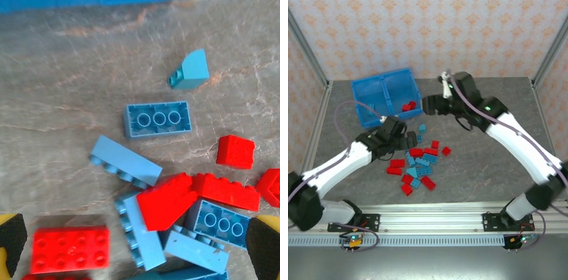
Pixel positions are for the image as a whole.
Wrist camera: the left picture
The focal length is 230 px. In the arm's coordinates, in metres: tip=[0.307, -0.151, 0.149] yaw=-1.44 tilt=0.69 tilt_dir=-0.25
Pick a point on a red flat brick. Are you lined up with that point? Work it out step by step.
Red flat brick: pixel (69, 250)
Spot straight below the gripper: (98, 200)
Offset right in the image ≈ -0.025 m
Offset up in the image ≈ -0.037 m
Image right, in the arm's axes = (cos(yaw), sin(yaw)) = (cos(-1.44), sin(-1.44)) = (0.130, -0.991)
Image up, in the arm's axes = (-sin(yaw), cos(yaw)) = (0.991, 0.130)
Move = offset right × image right + offset up × image up = -0.025 × (0.130, -0.991) + (-0.037) × (0.991, 0.130) = (-0.040, 0.020) m
Target = tip + move = (0.307, -0.151) + (-0.040, 0.020) = (0.267, -0.131) m
Distance to move = √((-0.040)² + 0.020²) = 0.045 m
Lined up (within 0.02 m)? 0.045 ≥ 0.02, so no
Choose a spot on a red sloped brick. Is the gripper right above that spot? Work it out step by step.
Red sloped brick: pixel (167, 200)
Spot straight below the gripper: (98, 200)
Offset right in the image ≈ 0.054 m
Offset up in the image ≈ 0.002 m
Image right, in the arm's axes = (cos(yaw), sin(yaw)) = (cos(-1.44), sin(-1.44)) = (0.130, -0.991)
Image up, in the arm's axes = (-sin(yaw), cos(yaw)) = (0.991, 0.130)
Move = offset right × image right + offset up × image up = 0.054 × (0.130, -0.991) + 0.002 × (0.991, 0.130) = (0.009, -0.053) m
Target = tip + move = (0.307, -0.151) + (0.009, -0.053) = (0.316, -0.204) m
Distance to move = √(0.009² + (-0.053)²) = 0.054 m
Lined up (within 0.02 m)? 0.054 ≥ 0.02, so no
